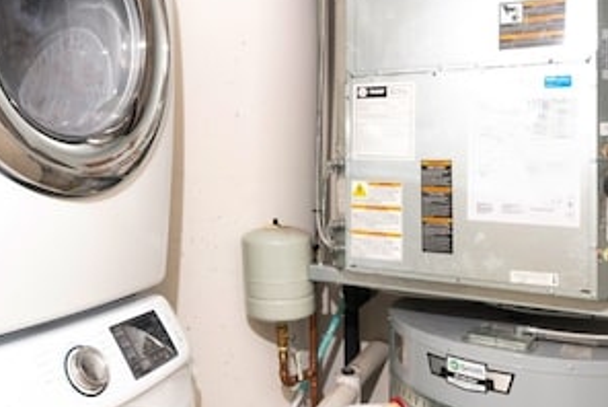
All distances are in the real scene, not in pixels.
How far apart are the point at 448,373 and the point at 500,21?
28.3 inches

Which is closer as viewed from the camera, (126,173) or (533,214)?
(126,173)

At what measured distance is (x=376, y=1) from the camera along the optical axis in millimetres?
1282

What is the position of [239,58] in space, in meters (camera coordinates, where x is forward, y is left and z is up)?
(1.39, 0.17, 0.37)

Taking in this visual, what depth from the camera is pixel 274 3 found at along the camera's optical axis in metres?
1.40

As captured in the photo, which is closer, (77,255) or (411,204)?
(77,255)

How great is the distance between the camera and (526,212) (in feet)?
4.00

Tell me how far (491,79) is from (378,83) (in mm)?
227

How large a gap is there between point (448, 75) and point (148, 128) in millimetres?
648

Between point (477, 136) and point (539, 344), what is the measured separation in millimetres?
435

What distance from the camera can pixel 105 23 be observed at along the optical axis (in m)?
0.97

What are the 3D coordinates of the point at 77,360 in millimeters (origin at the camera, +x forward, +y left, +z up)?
(860, 360, -247)

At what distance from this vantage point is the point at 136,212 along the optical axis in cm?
101

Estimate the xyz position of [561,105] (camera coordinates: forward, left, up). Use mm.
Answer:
(1174, -474, 196)

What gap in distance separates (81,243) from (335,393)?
85 centimetres

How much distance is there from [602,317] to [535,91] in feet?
1.62

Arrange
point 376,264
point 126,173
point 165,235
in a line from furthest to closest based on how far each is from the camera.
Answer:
point 376,264 → point 165,235 → point 126,173

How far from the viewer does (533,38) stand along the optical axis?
3.86ft

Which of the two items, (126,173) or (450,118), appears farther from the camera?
(450,118)

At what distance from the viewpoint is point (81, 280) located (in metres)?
0.90

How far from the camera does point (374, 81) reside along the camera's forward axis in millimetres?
1308

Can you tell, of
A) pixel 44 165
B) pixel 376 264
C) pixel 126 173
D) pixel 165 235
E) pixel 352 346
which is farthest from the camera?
pixel 352 346

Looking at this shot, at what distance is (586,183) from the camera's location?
1.18m
